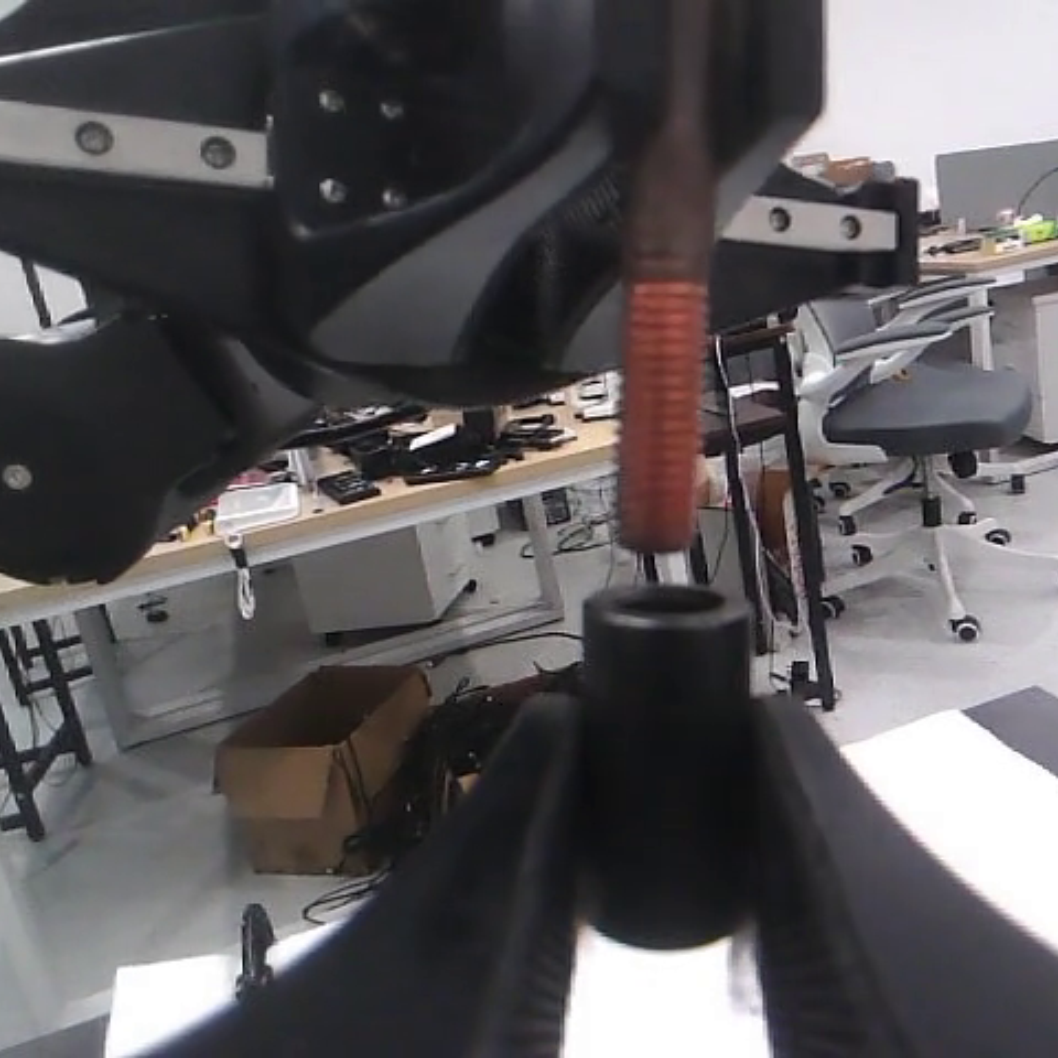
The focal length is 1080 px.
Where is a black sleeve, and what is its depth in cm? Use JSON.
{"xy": [668, 770], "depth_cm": 10.4}
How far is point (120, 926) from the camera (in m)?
1.927
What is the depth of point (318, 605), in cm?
301.2
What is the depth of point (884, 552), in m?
2.973
